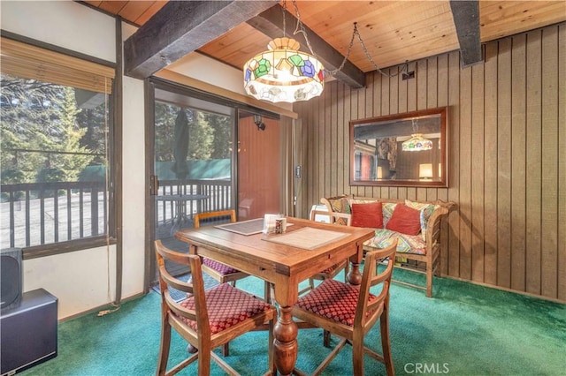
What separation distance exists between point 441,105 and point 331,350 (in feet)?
9.32

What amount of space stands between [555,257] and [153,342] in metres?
3.57

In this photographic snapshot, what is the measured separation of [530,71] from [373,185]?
1895mm

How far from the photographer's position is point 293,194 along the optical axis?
418cm

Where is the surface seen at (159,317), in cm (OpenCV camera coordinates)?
(-101, 106, 216)

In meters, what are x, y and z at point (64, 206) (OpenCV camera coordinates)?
(-1.77, 0.15, 2.15)

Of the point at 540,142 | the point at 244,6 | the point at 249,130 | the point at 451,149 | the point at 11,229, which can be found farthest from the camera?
the point at 249,130

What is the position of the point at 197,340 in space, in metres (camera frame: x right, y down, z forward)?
(-0.39, 0.69, 1.21)

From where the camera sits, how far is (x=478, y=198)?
287 cm

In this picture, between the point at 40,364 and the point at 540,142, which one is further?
the point at 540,142

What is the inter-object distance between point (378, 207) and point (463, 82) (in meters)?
1.66

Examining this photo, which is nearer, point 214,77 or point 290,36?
point 290,36

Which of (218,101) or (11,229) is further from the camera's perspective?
(218,101)

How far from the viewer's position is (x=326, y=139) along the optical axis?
13.3 feet

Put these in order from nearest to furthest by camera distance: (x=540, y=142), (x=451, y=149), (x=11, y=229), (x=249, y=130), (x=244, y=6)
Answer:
(x=244, y=6) < (x=11, y=229) < (x=540, y=142) < (x=451, y=149) < (x=249, y=130)

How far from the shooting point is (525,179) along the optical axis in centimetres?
261

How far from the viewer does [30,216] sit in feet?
6.53

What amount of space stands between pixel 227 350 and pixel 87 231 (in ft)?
5.21

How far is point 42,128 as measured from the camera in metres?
2.02

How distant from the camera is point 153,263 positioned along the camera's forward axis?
2.69m

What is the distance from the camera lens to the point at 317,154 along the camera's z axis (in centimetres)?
417

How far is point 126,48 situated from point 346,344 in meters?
2.99

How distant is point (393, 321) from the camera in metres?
2.12
